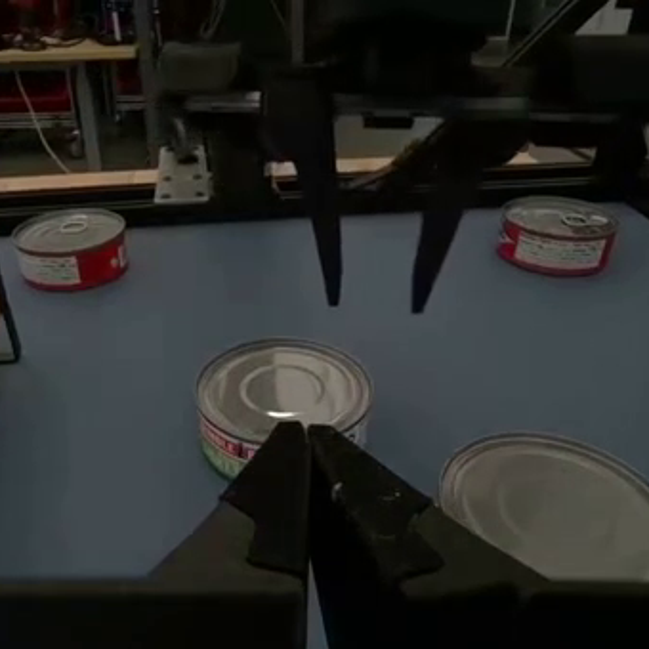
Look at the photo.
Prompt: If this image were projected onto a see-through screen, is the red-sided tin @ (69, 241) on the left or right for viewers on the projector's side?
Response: left

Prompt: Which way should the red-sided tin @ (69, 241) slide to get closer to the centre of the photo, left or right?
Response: right

